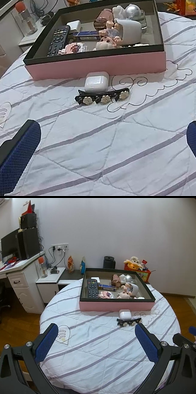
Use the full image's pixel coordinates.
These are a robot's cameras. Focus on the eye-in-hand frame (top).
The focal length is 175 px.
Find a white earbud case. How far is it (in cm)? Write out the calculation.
Location: (97, 81)
Edges: (85, 81), (108, 82)
Apparent span = √((108 − 85)² + (82 − 81)²) = 23 px
Real span ≈ 4.1 cm
Depth = focal length × real span ÷ apparent span = 175 × 4.1 ÷ 23 = 31.2 cm
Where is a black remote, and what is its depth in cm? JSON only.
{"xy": [58, 40], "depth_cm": 39.8}
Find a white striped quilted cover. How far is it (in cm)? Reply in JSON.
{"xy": [116, 133], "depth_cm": 23.9}
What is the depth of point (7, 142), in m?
0.077
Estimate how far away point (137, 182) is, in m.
0.181
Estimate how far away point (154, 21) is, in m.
0.418
